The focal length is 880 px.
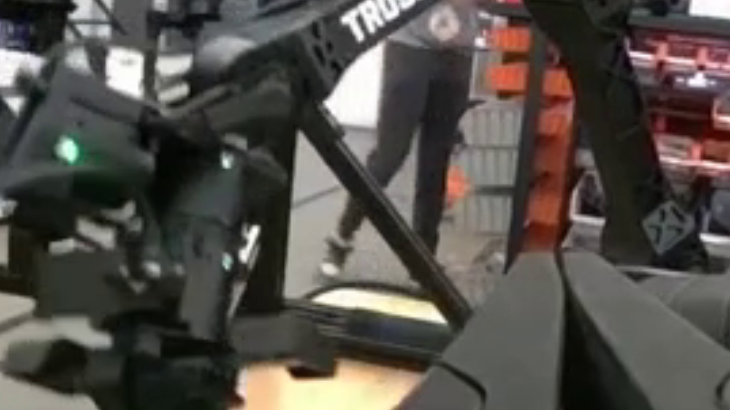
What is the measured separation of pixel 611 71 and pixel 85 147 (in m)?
0.371

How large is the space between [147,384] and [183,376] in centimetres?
1.7

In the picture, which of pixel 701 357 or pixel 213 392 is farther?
pixel 213 392

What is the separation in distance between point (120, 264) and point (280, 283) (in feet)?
1.226

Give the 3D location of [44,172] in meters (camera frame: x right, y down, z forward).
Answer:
(-0.161, -0.018, 0.469)

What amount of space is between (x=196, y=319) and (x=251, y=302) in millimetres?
334

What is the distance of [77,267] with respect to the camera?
44.2 cm

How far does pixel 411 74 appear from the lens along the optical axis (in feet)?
9.449

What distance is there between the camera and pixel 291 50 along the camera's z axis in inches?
19.89

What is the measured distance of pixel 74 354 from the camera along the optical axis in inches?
18.66

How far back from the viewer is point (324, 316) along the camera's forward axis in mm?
832

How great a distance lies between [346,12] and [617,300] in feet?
1.506

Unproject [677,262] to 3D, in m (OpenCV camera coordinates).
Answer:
(0.249, 0.046, 0.682)

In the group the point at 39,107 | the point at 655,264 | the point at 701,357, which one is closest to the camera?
the point at 701,357

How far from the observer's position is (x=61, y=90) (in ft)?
1.547

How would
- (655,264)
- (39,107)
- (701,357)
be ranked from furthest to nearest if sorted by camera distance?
(655,264) > (39,107) > (701,357)

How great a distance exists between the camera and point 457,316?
2.477 feet

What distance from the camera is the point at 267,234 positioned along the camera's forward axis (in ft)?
2.611

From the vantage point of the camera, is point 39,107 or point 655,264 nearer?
point 39,107

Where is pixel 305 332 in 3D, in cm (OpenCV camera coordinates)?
(-2.7, 6.1, 44.0)

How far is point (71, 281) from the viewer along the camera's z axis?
443mm

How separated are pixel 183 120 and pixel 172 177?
0.115ft
